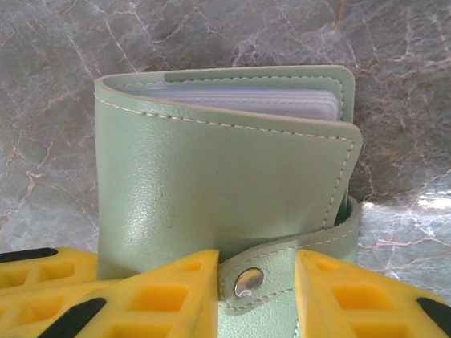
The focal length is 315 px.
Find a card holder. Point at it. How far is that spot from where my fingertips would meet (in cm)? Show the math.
Where the fingertips would meet: at (261, 264), depth ≈ 9.3 cm
Card holder: at (225, 174), depth ≈ 8.5 cm
Forward = object depth - fingertip depth = 8.5 - 9.3 = -0.8 cm
Right of the fingertips ≈ -1.0 cm
Down from the fingertips ≈ -2.8 cm
Distance = √(forward² + right² + down²) = √((-0.8)² + (-1.0)² + (-2.8)²) = 3.1 cm
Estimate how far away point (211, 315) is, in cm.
7.2
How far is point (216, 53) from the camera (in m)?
0.105
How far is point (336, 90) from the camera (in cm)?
9.3
